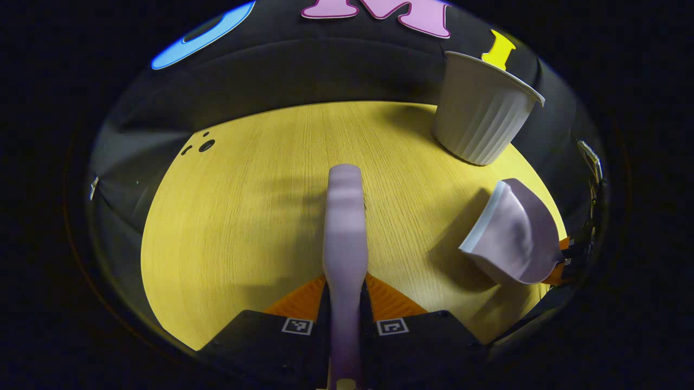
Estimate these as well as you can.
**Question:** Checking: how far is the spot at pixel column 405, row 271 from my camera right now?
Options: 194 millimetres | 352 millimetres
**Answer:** 194 millimetres

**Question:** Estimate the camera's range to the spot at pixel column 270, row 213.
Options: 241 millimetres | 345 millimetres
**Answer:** 241 millimetres

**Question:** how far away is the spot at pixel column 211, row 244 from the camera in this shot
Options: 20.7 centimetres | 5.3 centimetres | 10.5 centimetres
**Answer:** 20.7 centimetres

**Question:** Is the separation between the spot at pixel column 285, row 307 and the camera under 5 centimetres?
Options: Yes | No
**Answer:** No

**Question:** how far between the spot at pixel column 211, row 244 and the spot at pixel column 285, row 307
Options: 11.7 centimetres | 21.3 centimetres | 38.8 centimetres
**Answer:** 21.3 centimetres

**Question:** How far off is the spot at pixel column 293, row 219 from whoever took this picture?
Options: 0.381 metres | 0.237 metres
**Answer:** 0.237 metres

